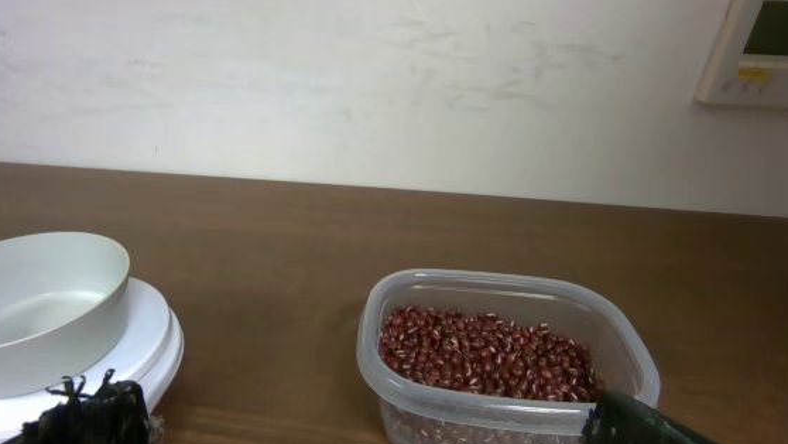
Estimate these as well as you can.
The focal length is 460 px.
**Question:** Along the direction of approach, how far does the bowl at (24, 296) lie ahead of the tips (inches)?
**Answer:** 7.7 inches

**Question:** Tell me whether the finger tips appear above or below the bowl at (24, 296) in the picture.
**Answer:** below

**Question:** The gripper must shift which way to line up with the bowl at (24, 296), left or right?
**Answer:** left

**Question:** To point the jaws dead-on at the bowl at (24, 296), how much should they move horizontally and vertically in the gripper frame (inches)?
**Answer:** 9.5 inches left, 3.7 inches down

